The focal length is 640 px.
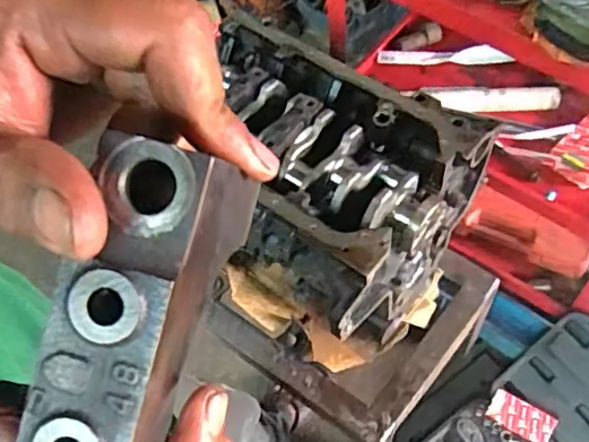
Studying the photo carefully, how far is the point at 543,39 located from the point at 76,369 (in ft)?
2.955

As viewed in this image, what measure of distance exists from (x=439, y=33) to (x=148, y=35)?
135.9 cm

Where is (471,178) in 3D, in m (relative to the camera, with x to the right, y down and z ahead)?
(0.287, -0.068, 1.026)

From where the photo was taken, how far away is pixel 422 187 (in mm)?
939

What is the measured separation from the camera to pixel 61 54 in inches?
6.64

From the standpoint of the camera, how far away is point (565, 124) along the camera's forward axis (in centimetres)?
121.9

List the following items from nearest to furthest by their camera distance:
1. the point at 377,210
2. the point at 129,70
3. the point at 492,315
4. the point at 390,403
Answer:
the point at 129,70 → the point at 377,210 → the point at 390,403 → the point at 492,315

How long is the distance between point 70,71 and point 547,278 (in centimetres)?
137.3

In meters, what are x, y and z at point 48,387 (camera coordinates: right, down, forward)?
(-0.056, 0.038, 0.148)

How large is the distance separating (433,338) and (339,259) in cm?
36.4

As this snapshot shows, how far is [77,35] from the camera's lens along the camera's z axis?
6.43 inches

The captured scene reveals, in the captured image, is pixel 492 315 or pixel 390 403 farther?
pixel 492 315

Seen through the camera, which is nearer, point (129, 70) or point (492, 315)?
point (129, 70)

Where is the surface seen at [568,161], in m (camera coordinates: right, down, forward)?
(0.514, -0.111, 1.187)

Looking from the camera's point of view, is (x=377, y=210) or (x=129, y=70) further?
(x=377, y=210)

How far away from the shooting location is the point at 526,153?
120.9 centimetres

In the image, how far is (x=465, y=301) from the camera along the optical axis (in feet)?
3.687

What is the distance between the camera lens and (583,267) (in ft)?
4.408

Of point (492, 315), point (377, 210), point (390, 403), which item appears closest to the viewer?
point (377, 210)

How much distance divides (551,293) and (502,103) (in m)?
0.424

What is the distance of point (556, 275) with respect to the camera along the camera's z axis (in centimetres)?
138.0

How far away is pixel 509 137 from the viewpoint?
1.228m

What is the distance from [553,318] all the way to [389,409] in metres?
0.529
